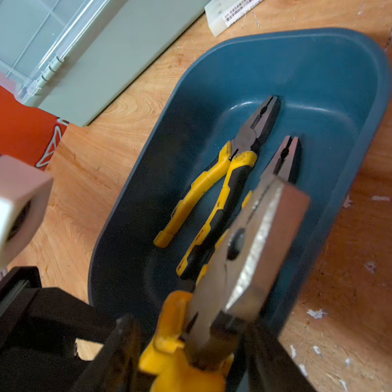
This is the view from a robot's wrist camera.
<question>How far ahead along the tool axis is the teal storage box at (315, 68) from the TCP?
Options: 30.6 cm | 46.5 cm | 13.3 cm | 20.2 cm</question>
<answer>13.3 cm</answer>
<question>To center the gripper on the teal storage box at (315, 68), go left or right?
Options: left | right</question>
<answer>right</answer>
